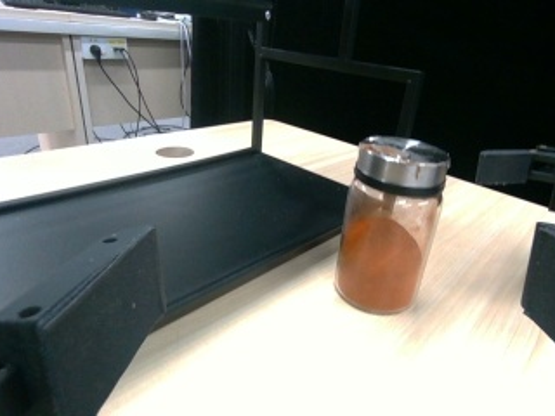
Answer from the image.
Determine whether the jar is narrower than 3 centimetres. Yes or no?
No.
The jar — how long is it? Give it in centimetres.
11.4 centimetres.
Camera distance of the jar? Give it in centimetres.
22.5 centimetres.
